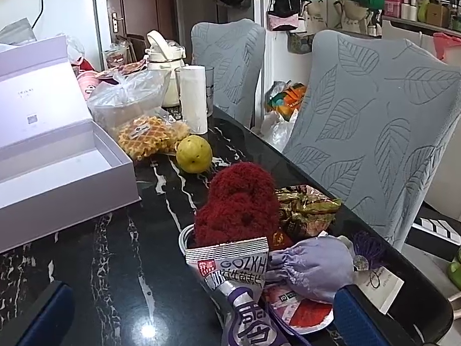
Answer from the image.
With focus locked on the pear seen at (195, 153), does the lavender drawstring pouch seen at (309, 266) sit in front of the focus or behind the focus?
in front of the focus
Viewed upside down, would the silver snack packet seen at (248, 327) look higher in the photo than the lavender drawstring pouch seen at (309, 266)?
yes
If tape were laid horizontally from the left edge of the picture, which would it reach using less tape, the red fuzzy scrunchie seen at (238, 206) or the lavender drawstring pouch seen at (309, 266)?
the red fuzzy scrunchie
In pixel coordinates where y counts downward from the top row, which of the pear seen at (195, 153) or the silver snack packet seen at (248, 327) has the larger y value?
the silver snack packet
